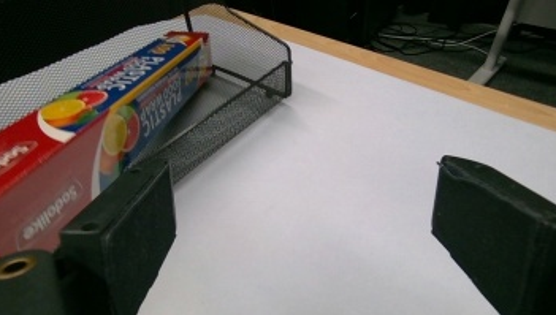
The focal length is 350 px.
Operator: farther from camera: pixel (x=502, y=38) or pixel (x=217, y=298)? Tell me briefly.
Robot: Between pixel (x=217, y=298) and pixel (x=502, y=38), the one that lies farther from the camera is pixel (x=502, y=38).
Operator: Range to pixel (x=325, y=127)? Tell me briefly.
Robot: Seen from the camera, pixel (x=325, y=127) lies at a depth of 38.6cm.
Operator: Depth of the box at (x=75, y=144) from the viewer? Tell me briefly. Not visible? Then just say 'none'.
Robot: Measured from the camera, the box at (x=75, y=144) is 23.5cm away.
